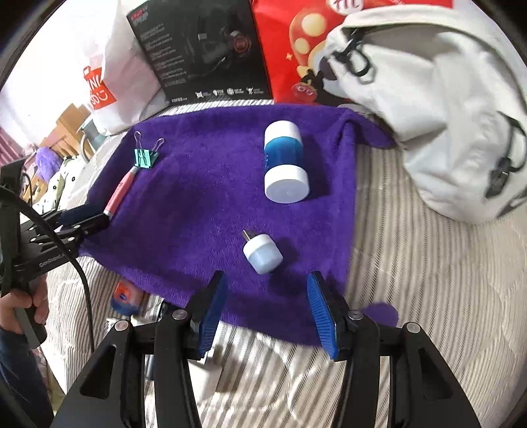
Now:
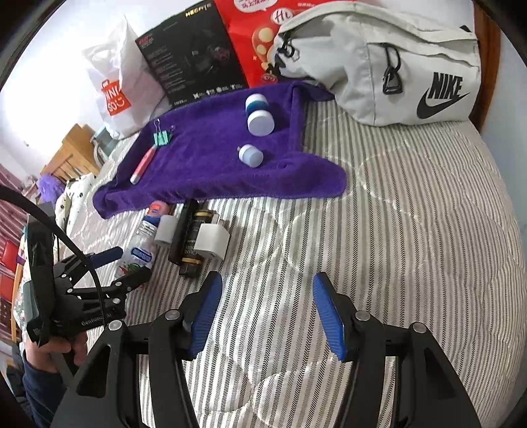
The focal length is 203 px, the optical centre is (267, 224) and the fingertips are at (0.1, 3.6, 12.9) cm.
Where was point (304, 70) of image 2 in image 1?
[379, 107]
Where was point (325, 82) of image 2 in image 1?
[402, 133]
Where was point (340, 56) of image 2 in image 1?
[451, 111]
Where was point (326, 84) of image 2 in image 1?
[400, 135]
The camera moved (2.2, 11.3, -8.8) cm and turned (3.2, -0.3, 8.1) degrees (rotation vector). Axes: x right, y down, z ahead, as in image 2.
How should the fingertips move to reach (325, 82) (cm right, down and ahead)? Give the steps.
Match in image 1: (402, 133)
Lens distortion: too large to triangulate
Depth ≈ 21.7 cm
Right of the camera ≈ 7.9 cm
Down from the camera ≈ -19.1 cm
Offset = (right, down, depth) − fingertips = (7.9, -19.1, 21.7) − (0.1, 3.6, 12.9) = (7.8, -22.7, 8.8) cm
Between the fingers? no
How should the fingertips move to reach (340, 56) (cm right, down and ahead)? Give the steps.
Match in image 1: (451, 111)
Lens distortion: too large to triangulate
Depth ≈ 17.1 cm
Right of the camera ≈ 8.8 cm
Down from the camera ≈ -20.3 cm
Offset = (right, down, depth) − fingertips = (8.8, -20.3, 17.1) − (0.1, 3.6, 12.9) = (8.7, -23.9, 4.2) cm
Between the fingers? no
